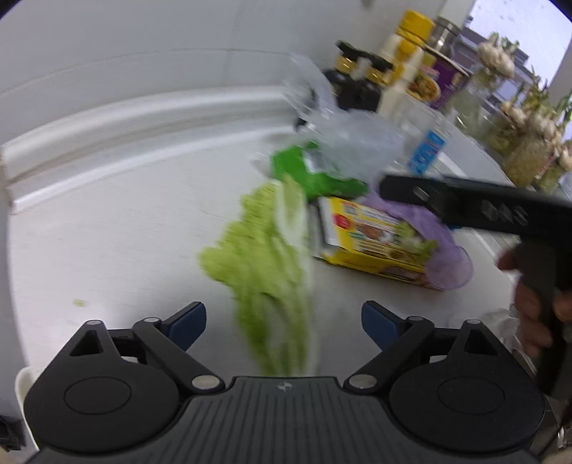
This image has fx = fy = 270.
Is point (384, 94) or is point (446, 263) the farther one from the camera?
Probably point (384, 94).
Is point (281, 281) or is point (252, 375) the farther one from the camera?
Probably point (281, 281).
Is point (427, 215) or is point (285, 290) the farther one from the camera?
Probably point (427, 215).
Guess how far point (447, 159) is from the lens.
I'd estimate 14.7 inches.
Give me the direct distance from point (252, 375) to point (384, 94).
Roughly 15.6 inches in a straight line.
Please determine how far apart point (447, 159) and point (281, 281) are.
Approximately 14.9 inches.
